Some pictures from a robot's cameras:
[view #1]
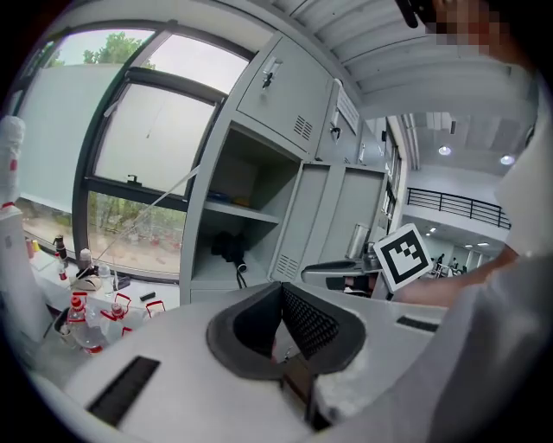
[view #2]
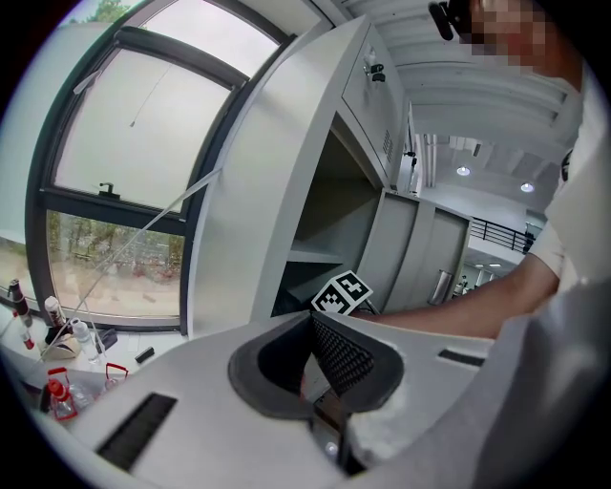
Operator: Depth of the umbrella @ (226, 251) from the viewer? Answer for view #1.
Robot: Around 465 mm.
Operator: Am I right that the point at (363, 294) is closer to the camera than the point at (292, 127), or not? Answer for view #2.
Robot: No.
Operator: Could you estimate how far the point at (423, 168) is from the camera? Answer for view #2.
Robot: Around 3789 mm.
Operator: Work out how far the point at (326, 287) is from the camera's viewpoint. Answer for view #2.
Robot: Around 246 mm.
